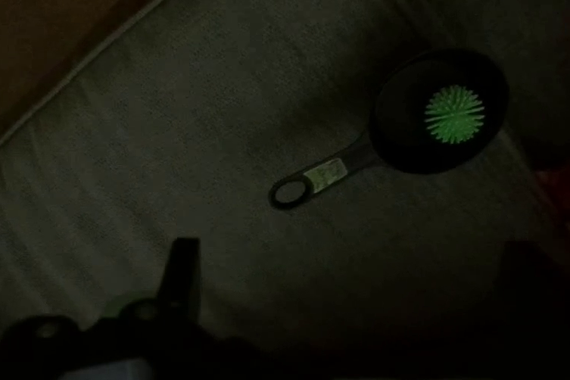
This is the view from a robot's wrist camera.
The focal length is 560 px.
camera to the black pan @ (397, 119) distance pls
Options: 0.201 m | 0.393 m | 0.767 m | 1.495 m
0.393 m
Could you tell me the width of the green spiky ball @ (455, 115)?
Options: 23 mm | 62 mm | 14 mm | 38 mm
38 mm
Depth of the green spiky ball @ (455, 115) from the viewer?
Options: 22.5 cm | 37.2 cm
37.2 cm
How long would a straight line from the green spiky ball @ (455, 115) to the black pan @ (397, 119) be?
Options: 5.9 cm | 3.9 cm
3.9 cm
